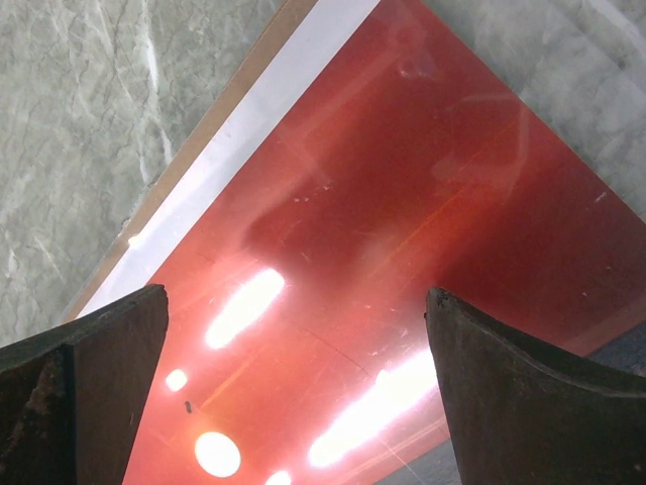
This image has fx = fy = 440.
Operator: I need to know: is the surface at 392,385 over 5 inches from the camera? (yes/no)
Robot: yes
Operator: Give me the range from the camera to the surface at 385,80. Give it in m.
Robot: 0.150 metres
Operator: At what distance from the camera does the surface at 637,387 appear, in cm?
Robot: 6.6 centimetres
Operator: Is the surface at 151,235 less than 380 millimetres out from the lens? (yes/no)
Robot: yes
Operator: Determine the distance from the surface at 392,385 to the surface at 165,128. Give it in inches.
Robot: 5.6 inches
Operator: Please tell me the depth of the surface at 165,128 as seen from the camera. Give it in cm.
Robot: 18.4 centimetres
